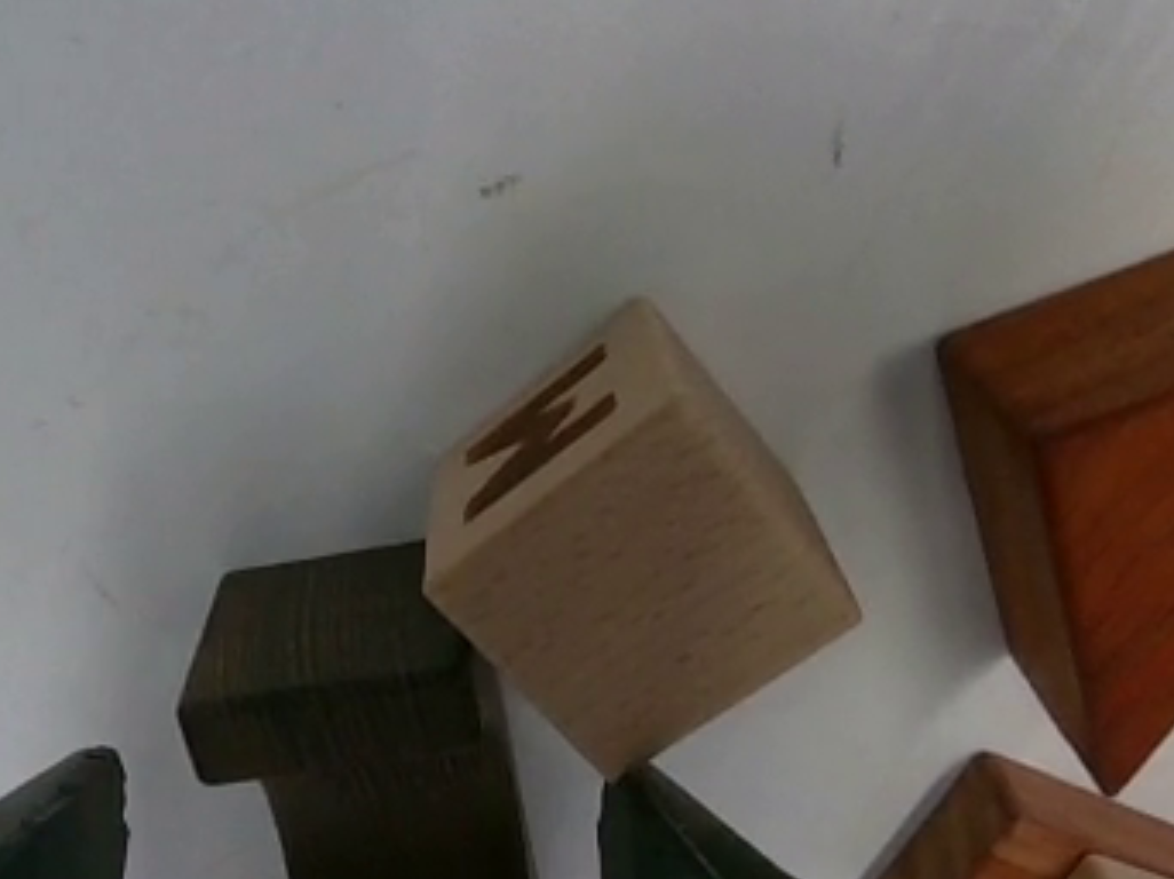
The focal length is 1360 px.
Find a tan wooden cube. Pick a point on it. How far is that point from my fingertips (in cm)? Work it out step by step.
Where the fingertips would meet: pixel (357, 782), depth ≈ 14.9 cm
Tan wooden cube: pixel (626, 551), depth ≈ 12.1 cm
Ahead = object depth - fingertip depth = 12.1 - 14.9 = -2.8 cm
Right of the fingertips ≈ 2.5 cm
Down from the fingertips ≈ -2.4 cm
Distance = √(ahead² + right² + down²) = √((-2.8)² + 2.5² + (-2.4)²) = 4.5 cm
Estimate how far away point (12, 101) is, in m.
0.133
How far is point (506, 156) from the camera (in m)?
0.133
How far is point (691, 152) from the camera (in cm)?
13.2
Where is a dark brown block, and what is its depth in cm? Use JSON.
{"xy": [334, 691], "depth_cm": 13.2}
